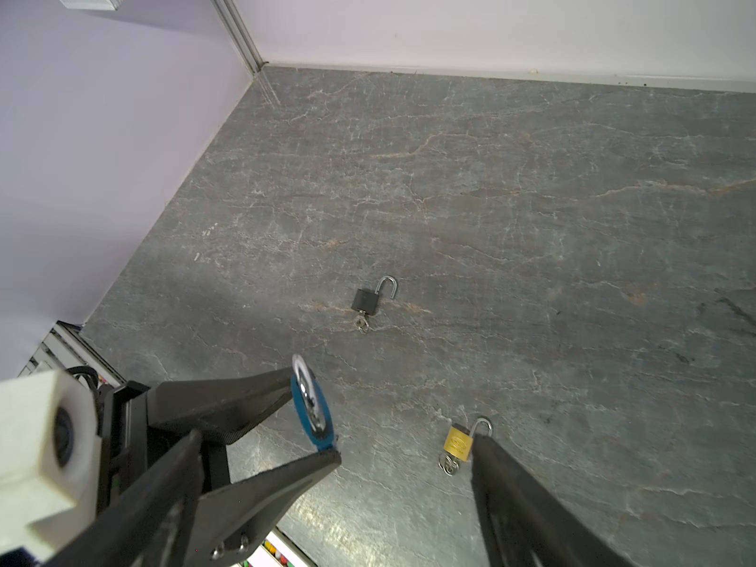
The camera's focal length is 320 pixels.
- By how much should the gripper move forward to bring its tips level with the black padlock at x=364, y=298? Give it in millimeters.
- Roughly 322 millimeters ahead of the tips.
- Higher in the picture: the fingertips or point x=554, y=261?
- In the picture, point x=554, y=261 appears higher than the fingertips.
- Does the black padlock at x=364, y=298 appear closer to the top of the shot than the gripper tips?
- Yes.
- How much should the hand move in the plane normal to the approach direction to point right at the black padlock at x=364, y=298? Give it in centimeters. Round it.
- It's 5 centimeters to the right and 14 centimeters down in the gripper's frame.
